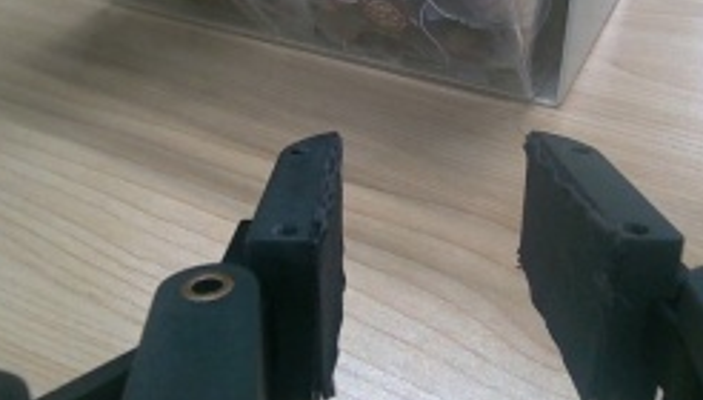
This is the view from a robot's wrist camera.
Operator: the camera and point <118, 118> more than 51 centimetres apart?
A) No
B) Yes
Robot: A
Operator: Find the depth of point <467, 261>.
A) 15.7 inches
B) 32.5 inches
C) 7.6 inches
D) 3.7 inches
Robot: C
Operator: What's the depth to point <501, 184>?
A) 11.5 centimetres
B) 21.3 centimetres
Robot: B
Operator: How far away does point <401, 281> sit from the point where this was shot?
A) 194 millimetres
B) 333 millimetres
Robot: A
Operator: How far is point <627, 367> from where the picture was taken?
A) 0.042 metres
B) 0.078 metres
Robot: B
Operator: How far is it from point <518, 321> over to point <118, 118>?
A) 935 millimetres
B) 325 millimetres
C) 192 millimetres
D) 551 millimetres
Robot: C
